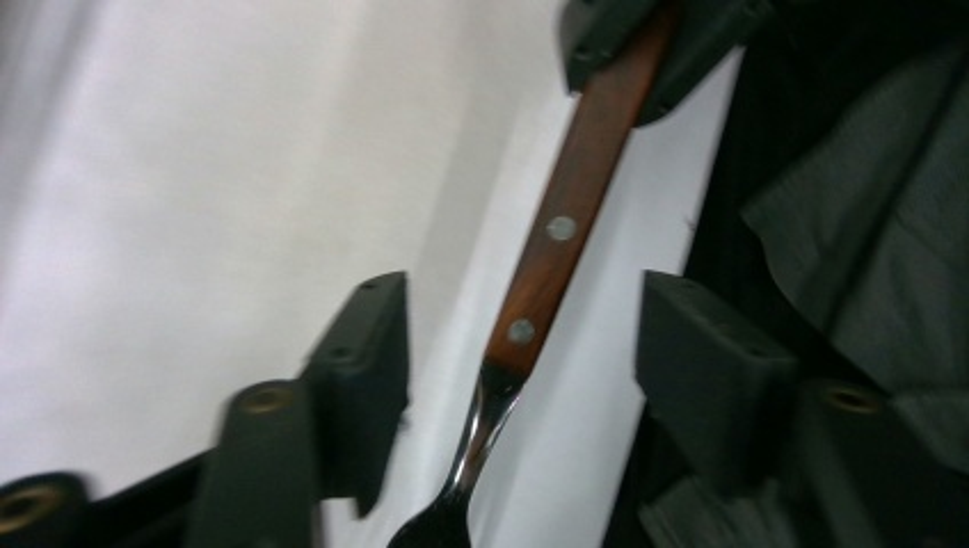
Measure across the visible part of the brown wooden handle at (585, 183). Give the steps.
True size ≈ 1.3 cm
Opposite edges: (555, 171), (603, 191)
Size in pixels = sqrt((603 - 555)^2 + (191 - 171)^2) = 52 px
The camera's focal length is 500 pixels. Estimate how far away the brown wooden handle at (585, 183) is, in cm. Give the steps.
Depth = focal length * true size / size in pixels = 500 * 1.3 / 52 = 12.5 cm
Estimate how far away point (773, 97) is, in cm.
23.2
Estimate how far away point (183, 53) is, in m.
0.17
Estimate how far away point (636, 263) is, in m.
0.18
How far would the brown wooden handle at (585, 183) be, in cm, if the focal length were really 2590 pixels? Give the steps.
Depth = focal length * true size / size in pixels = 2590 * 1.3 / 52 = 64.8 cm
